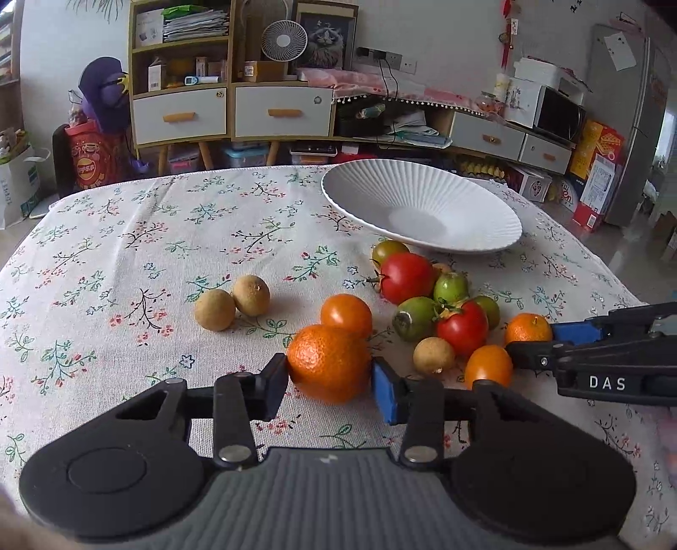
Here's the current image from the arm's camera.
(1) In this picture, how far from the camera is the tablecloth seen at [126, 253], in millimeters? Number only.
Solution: 241
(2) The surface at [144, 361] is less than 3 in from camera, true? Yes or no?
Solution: No
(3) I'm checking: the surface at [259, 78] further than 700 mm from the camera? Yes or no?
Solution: Yes
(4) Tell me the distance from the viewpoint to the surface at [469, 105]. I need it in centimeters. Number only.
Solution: 114.6
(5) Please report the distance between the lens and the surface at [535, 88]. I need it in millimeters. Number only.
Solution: 1100
